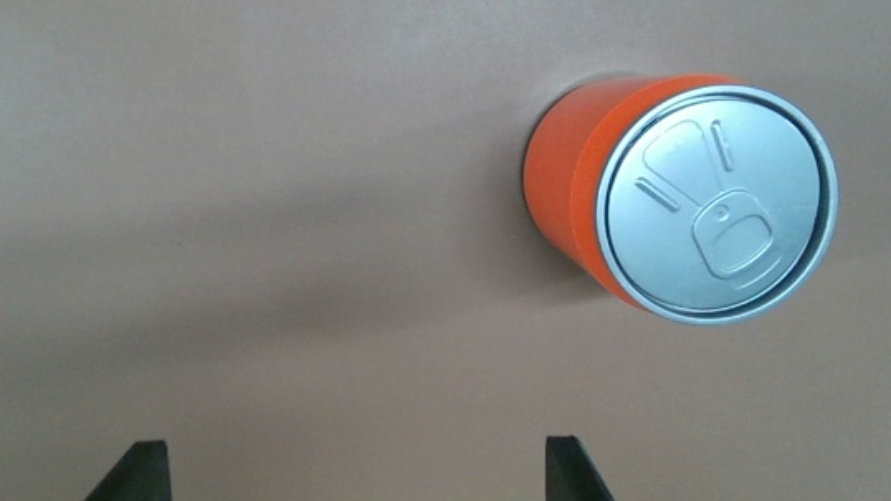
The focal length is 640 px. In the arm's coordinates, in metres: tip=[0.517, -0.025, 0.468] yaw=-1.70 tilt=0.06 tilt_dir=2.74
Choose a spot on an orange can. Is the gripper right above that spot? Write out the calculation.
Orange can: pixel (685, 187)
Going straight down, the gripper lands at: (393, 191)
Offset right in the picture: about 0.200 m
Offset up in the picture: about 0.028 m
Picture right, in the arm's axes = (cos(yaw), sin(yaw)) = (cos(-1.70), sin(-1.70)) = (-0.129, -0.992)
Picture up, in the arm's axes = (-sin(yaw), cos(yaw)) = (0.992, -0.129)
Move = offset right * picture right + offset up * picture up = 0.200 * (-0.129, -0.992) + 0.028 * (0.992, -0.129) = (0.002, -0.202) m
Target = tip + move = (0.517, -0.025) + (0.002, -0.202) = (0.519, -0.227) m
Length of the move = sqrt(0.002^2 + (-0.202)^2) = 0.202 m
Lined up (within 0.02 m)? 0.202 >= 0.02, so no
